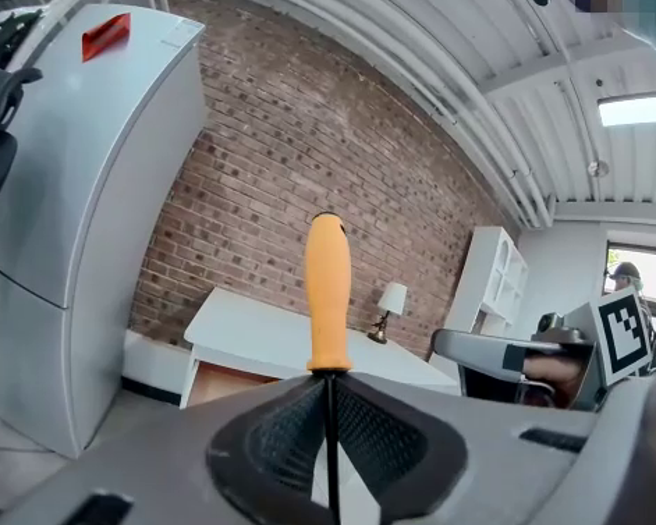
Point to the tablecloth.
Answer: I can't spot any tablecloth.
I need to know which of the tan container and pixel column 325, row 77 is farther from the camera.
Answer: I can't see the tan container here.
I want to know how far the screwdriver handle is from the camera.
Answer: The distance between the lens and the screwdriver handle is 108 mm.
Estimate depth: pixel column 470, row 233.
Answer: The camera sees pixel column 470, row 233 at a depth of 1807 mm.
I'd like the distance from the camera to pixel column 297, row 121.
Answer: The camera sees pixel column 297, row 121 at a depth of 1085 mm.
